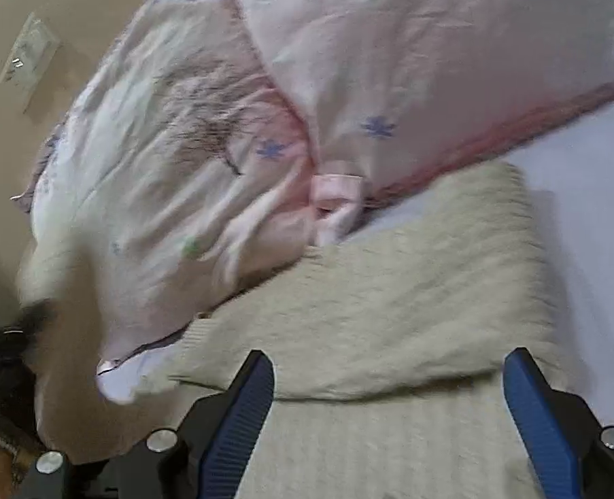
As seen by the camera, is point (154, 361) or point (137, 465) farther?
point (154, 361)

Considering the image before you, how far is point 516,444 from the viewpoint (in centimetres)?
14.8

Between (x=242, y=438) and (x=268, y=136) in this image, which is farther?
(x=268, y=136)

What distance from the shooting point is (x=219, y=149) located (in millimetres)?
402

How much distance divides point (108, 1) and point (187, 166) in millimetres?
307

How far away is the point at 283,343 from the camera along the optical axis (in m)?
0.323

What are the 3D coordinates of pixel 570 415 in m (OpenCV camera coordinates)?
(0.056, 0.037, 0.073)

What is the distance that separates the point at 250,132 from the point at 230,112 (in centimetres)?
2.9

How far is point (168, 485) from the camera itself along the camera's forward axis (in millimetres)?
69

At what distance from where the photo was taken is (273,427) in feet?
0.882

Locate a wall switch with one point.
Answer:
[30, 53]

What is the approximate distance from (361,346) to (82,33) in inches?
22.75

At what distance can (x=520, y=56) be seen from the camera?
0.247 meters

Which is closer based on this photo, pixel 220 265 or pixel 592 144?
pixel 592 144

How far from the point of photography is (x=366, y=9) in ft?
0.876

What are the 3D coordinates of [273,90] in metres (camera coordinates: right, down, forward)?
(-0.038, -0.156, 0.395)

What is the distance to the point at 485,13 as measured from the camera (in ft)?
0.769

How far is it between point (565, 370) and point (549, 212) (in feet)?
0.370
